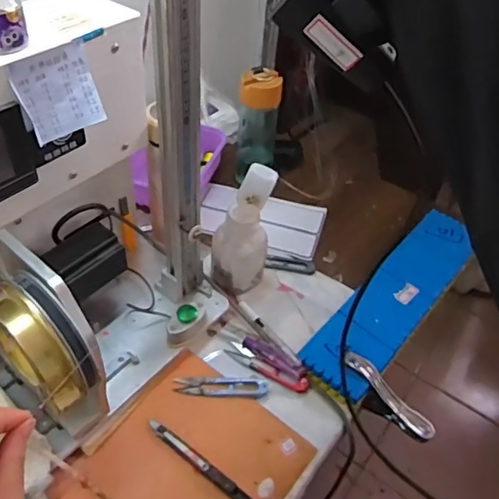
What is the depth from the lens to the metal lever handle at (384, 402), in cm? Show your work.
Opposite edges: (345, 355), (430, 440)
Physical span across the line of sight ≈ 12.9 cm
Apparent span = √((430 − 345)² + (440 − 355)²) = 120 px
Focal length ≈ 510 px
Depth = focal length × physical span ÷ apparent span = 510 × 12.9 ÷ 120 = 54.8 cm
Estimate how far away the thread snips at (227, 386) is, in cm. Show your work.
Opposite edges: (176, 385), (268, 389)
Physical span across the line of sight ≈ 10.2 cm
Apparent span = √((268 − 176)² + (389 − 385)²) = 92 px
Depth = focal length × physical span ÷ apparent span = 510 × 10.2 ÷ 92 = 56.5 cm
